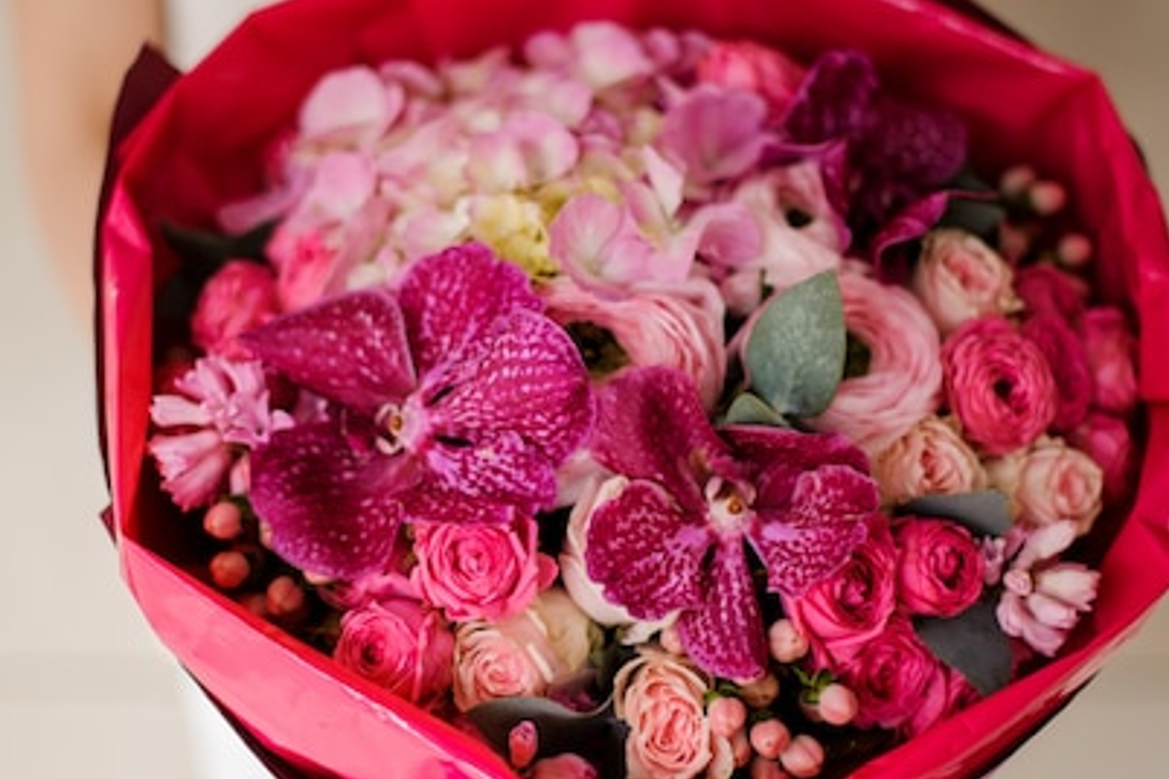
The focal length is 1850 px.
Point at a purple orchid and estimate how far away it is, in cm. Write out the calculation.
Position in the image: (417, 411)
Opposite edges: (263, 518), (551, 321)
Size in pixels = sqrt((551 - 263)^2 + (518 - 321)^2) = 349 px
Real size ≈ 9.5 cm
Depth = focal length * real size / size in pixels = 1850 * 9.5 / 349 = 50.4 cm
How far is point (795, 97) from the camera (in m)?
0.582
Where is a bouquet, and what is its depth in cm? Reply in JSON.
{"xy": [638, 402], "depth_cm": 49.0}
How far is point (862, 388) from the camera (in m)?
0.521
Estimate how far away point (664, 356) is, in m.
0.509
